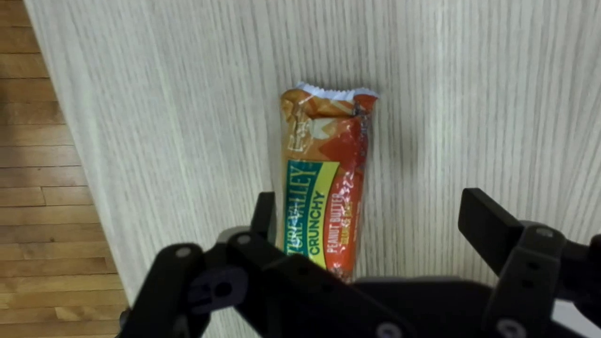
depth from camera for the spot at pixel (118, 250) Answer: ~20 centimeters.
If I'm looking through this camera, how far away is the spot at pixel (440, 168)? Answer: ~19 centimeters.
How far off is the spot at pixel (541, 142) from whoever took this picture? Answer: ~19 centimeters.
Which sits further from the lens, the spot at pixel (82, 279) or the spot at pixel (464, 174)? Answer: The spot at pixel (82, 279).
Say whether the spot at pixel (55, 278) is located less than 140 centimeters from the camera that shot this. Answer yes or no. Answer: Yes.
